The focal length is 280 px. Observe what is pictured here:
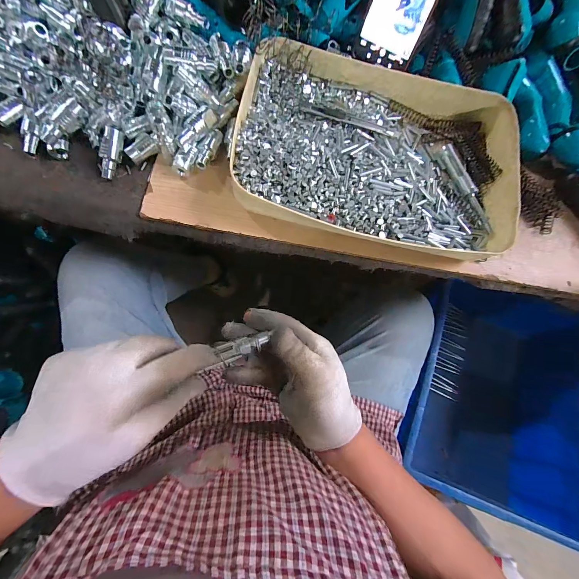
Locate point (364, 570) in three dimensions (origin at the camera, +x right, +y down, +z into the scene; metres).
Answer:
(0.044, 0.165, 0.164)

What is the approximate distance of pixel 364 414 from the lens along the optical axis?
40.6 centimetres

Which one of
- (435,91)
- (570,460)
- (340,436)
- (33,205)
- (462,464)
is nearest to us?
(340,436)

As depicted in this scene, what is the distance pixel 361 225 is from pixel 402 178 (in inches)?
3.66

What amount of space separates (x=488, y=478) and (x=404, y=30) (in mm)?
733

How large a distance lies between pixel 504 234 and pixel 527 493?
476mm

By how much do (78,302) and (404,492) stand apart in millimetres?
444

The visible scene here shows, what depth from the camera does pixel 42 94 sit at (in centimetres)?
29.2

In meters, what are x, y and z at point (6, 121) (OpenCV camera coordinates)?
(-0.302, -0.179, 0.298)

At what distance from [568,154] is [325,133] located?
340 mm

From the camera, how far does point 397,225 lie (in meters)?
0.313

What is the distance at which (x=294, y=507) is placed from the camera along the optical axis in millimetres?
198

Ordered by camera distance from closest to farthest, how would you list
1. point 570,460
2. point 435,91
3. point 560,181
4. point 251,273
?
point 435,91, point 560,181, point 570,460, point 251,273

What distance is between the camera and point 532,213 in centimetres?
38.2

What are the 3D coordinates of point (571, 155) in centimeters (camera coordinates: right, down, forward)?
(38.1, -18.0, 37.8)

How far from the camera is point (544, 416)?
53.4cm

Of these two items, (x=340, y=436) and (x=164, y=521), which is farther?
(x=340, y=436)

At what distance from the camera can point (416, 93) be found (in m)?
0.360

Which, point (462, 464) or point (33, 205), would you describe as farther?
point (462, 464)

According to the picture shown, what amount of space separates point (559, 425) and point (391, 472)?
0.461 m

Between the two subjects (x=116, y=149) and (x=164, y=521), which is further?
(x=116, y=149)

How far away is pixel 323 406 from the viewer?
0.239 meters

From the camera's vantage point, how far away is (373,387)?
424 mm
